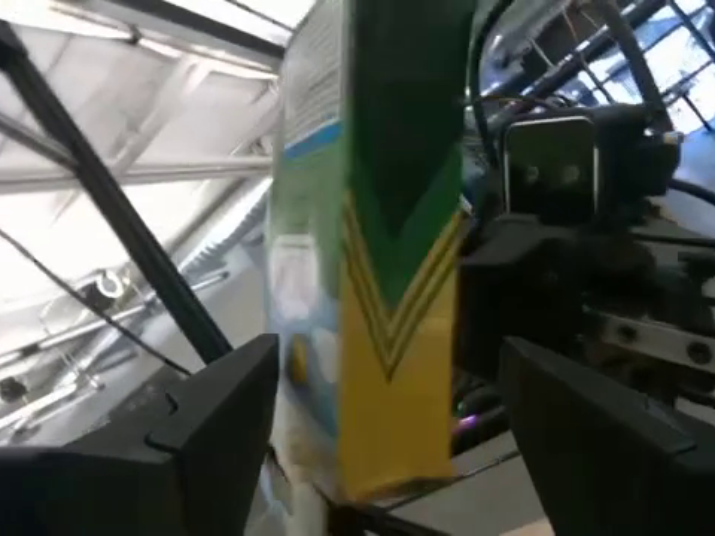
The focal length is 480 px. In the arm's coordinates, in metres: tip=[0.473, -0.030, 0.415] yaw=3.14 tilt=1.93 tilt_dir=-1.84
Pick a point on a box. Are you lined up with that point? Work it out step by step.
Box: pixel (380, 283)
Where the gripper would land, going straight down: (399, 353)
Gap right in the image ≈ 0.004 m
Gap up in the image ≈ -0.017 m (measured parallel to the ground, though from here the point appears above the landing spot)
Image right, in the arm's axes = (cos(yaw), sin(yaw)) = (cos(3.14), sin(3.14)) = (-1.000, 0.002)
Image up, in the arm's axes = (-sin(yaw), cos(yaw)) = (-0.002, -1.000)
Move = gap right × image right + gap up × image up = 0.004 × (-1.000, 0.002) + (-0.017) × (-0.002, -1.000) = (-0.004, 0.017) m
Goal = tip + move = (0.473, -0.030) + (-0.004, 0.017) = (0.469, -0.013) m
Length of the move = √((-0.004)² + 0.017²) = 0.017 m
Lined up (within 0.02 m)? 0.017 < 0.02, so yes
